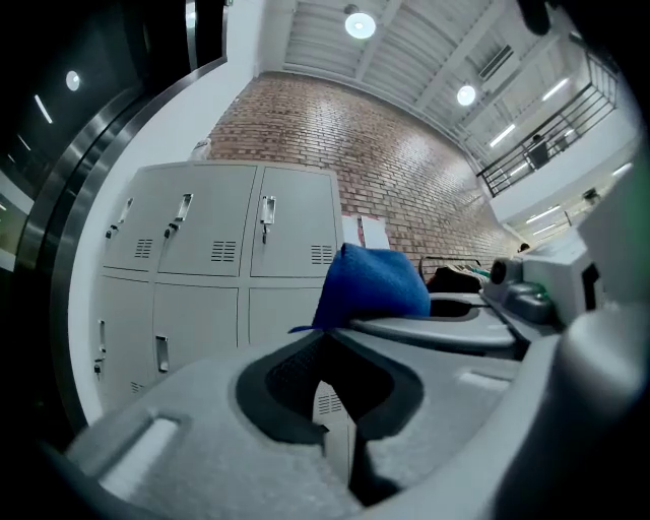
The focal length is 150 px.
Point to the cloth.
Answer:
(371, 284)

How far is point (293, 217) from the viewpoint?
0.484 meters

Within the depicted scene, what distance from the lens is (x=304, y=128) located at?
128.1 cm

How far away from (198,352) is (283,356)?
0.436 meters

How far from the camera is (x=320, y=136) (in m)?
1.301

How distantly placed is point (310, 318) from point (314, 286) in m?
0.090

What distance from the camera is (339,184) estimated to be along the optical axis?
1.157 metres

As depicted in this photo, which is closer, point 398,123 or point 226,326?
point 226,326

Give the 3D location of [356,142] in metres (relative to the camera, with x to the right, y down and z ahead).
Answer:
(0.341, -1.279, 1.440)

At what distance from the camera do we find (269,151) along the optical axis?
1067 mm

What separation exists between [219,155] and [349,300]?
1.451 metres

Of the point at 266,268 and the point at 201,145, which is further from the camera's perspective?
the point at 201,145

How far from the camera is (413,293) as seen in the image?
102 mm

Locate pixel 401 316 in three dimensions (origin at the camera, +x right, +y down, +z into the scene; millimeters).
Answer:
(50, 38, 92)

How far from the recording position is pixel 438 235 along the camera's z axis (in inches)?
54.08

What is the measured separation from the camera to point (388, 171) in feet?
4.692

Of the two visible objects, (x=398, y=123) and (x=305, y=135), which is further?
(x=398, y=123)

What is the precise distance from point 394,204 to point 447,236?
0.774 meters
